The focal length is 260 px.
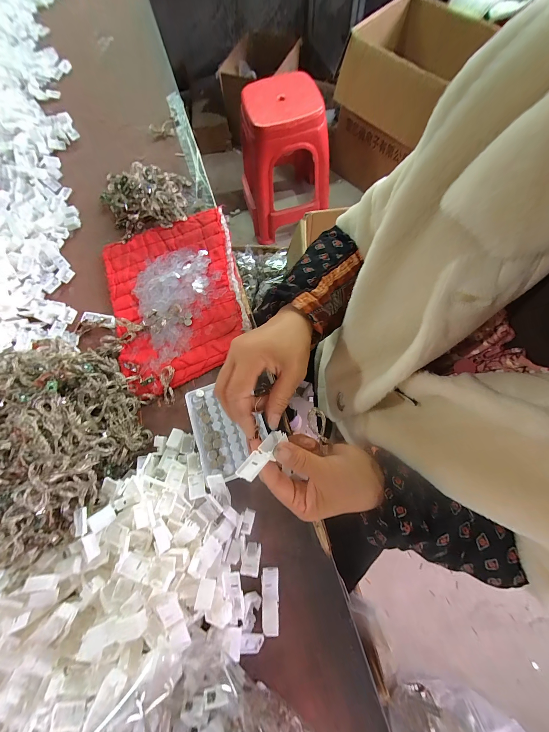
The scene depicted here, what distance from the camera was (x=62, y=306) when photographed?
0.447 meters

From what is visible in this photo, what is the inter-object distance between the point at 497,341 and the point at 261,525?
1.052 feet

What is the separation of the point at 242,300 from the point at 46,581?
412 millimetres

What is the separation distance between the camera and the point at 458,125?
6.85 inches

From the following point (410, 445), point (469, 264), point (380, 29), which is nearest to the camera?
point (469, 264)

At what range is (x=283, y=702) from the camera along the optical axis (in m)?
0.276

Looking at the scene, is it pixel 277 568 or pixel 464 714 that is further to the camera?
pixel 464 714

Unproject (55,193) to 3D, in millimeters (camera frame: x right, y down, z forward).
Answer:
(-452, -357, 535)

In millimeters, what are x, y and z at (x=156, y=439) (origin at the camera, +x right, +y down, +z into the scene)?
(-165, 103, 361)

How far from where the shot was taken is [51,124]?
59.4 centimetres

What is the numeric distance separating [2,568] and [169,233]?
50.3 cm

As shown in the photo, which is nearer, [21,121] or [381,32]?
[21,121]

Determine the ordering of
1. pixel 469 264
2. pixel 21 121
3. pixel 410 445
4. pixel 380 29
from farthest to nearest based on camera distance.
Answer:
pixel 380 29
pixel 21 121
pixel 410 445
pixel 469 264

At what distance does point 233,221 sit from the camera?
1.406 meters

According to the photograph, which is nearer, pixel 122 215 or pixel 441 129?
pixel 441 129

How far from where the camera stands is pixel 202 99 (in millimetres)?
1510

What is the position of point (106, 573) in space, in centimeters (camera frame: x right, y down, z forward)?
(-19.2, 23.8, 29.6)

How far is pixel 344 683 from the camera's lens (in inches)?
11.35

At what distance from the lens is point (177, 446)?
359mm

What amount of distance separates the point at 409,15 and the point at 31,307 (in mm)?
1689

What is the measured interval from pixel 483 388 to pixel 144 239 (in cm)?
54.4

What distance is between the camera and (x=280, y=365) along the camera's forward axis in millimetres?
247

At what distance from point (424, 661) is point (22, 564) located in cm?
118.4
